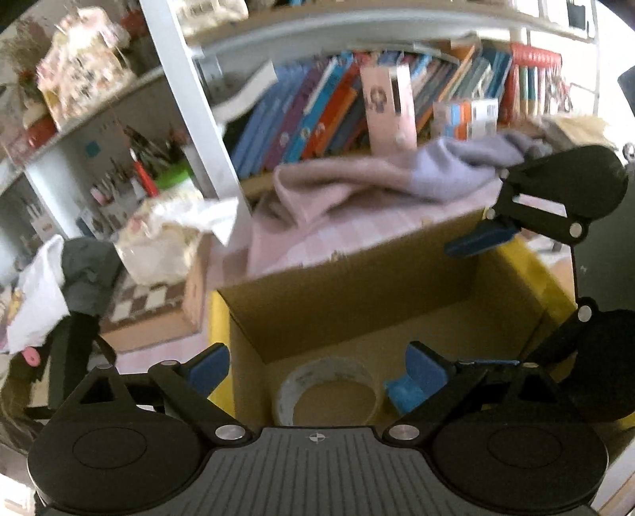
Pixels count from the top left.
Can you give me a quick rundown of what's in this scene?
An open cardboard box with yellow edges sits in front of the gripper, with a roll of tape and a blue item inside. Behind it are a lilac cloth and a shelf packed with books. A checkered board and a plastic bag are off to the left, with more cluttered shelves beyond.

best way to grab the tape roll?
Reach in from above and pinch the ring's wall

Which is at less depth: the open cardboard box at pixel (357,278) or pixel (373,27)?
the open cardboard box at pixel (357,278)

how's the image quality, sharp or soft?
A bit soft and hazy

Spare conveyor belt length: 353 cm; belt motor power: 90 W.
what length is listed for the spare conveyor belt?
353 cm

